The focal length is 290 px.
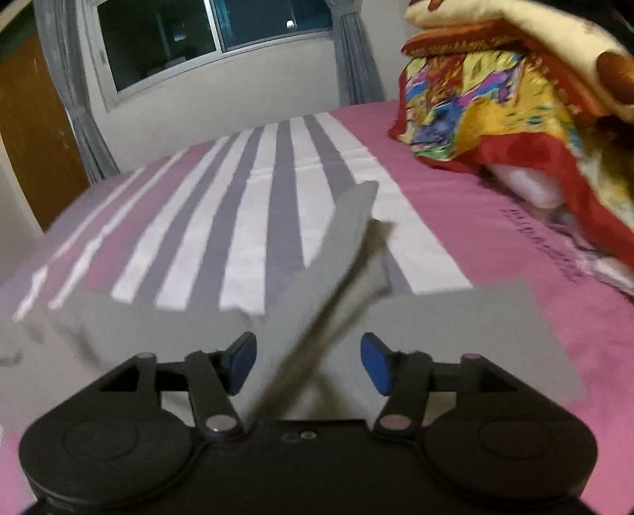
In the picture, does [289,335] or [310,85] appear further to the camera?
[310,85]

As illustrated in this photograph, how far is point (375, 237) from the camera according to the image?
1.204 feet

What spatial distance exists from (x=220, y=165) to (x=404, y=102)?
0.53 metres

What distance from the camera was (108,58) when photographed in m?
1.28

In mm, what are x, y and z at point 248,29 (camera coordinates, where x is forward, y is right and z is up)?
(1375, -361, 1516)

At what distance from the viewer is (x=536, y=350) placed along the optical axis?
19.6cm

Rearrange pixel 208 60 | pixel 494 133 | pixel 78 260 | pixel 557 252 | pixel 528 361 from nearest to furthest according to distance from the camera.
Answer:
pixel 528 361
pixel 557 252
pixel 494 133
pixel 78 260
pixel 208 60

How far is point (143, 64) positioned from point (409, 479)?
88.26 inches

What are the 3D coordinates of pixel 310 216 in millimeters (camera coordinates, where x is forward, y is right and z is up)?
(436, 7, 79)

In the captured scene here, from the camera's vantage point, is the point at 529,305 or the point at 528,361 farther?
the point at 529,305

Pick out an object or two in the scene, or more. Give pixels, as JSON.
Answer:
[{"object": "pants", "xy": [341, 246]}, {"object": "dark window", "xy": [178, 44]}]

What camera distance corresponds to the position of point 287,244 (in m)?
0.39

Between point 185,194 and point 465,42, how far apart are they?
26.78 inches

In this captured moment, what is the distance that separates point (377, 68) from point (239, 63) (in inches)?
34.29

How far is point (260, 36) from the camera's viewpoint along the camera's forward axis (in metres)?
1.42

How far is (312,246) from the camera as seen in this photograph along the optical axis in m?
0.38

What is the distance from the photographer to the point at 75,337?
0.33 m

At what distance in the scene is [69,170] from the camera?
1.61m
